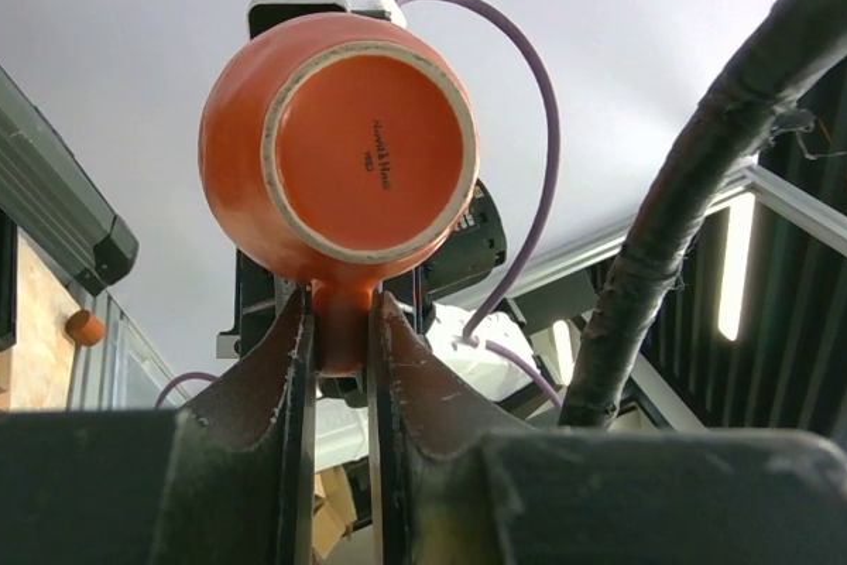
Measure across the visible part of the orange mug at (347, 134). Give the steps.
True size ≈ 5.1 cm
Edge pixels: (263, 264), (412, 35)
Size in the image = √((412 − 263)² + (264 − 35)²) = 273 px
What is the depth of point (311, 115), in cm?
10.2
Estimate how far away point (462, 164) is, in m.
0.107
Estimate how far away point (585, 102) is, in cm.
79.8
